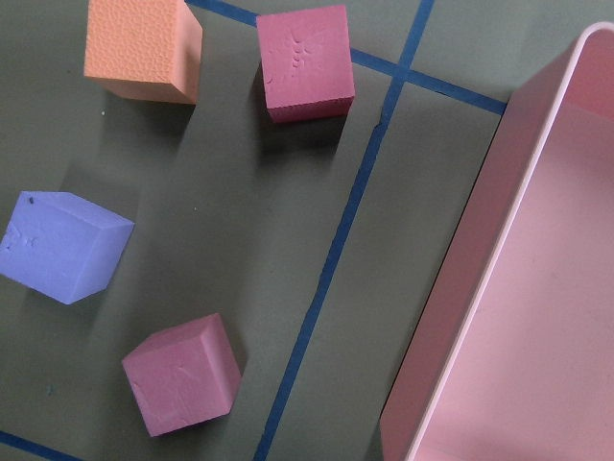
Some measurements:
> Tell me the distance from the viewpoint to the spot at pixel (x=490, y=370). Reply in plain English.
36.2 centimeters or so.
> Does the spot at pixel (x=213, y=101) fall at a range of less than 50 centimeters from the camera?
yes
> distance from camera to the spot at pixel (x=397, y=322)? Reply in plain English.
Close to 36.2 centimeters.
> Camera-to-spot at pixel (x=249, y=236) range? Reply in plain English.
Estimated at 36.0 centimeters.
> Are the camera and the spot at pixel (x=106, y=420) separated by more than 19 centimeters?
yes
> For this image, determine the depth of the spot at pixel (x=501, y=279). Reply in plain English.
Looks like 35.8 centimeters.
> How far does the spot at pixel (x=127, y=234) lie from the point of view of this shot? Reply in plain English.
Roughly 35.3 centimeters.
